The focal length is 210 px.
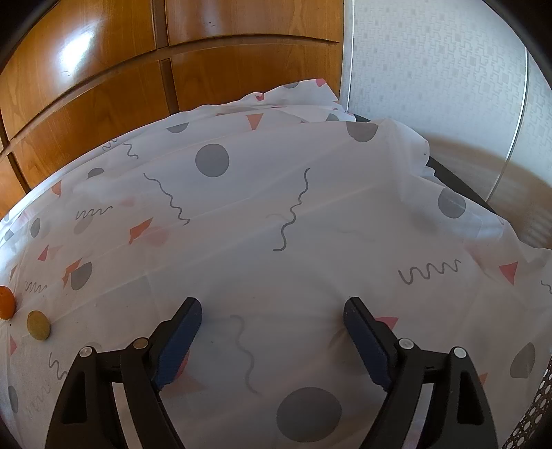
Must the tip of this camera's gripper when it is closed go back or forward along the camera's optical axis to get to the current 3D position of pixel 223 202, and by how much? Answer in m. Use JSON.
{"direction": "forward", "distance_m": 0.040}

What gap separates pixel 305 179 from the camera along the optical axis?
0.17 m

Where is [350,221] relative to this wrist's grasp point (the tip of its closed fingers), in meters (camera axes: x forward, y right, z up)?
(0.020, 0.058, 0.051)

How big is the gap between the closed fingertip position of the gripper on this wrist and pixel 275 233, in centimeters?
4.5

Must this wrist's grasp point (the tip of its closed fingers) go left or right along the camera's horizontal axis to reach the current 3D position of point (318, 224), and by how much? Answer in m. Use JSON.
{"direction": "right", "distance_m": 0.033}

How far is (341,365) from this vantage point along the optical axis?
0.291 ft

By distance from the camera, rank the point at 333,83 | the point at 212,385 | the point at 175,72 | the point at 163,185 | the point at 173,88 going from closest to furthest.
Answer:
the point at 212,385
the point at 163,185
the point at 175,72
the point at 173,88
the point at 333,83

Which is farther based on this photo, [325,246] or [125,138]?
[125,138]

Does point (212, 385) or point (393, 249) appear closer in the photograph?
point (212, 385)

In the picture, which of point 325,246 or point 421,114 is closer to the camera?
point 325,246

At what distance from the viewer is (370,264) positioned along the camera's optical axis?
0.415ft

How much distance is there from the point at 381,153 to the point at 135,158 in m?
0.27

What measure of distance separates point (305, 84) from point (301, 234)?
0.879ft

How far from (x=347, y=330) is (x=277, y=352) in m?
0.04

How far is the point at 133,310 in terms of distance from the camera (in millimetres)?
110

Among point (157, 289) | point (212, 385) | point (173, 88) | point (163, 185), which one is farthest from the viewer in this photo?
point (173, 88)

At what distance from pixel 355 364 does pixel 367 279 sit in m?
0.05

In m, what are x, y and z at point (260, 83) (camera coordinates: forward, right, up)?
(0.329, -0.018, 0.306)

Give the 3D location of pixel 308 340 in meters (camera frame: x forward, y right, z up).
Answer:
(0.099, 0.020, -0.050)

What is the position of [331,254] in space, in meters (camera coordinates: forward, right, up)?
(0.133, 0.039, -0.009)

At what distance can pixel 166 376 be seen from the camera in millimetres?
60

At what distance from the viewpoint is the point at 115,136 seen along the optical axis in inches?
10.76

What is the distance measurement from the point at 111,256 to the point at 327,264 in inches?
6.49

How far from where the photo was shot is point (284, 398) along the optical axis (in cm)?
8.0

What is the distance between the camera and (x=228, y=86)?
31.2cm

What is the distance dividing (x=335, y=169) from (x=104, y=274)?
20.5 cm

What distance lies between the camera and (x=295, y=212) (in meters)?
0.16
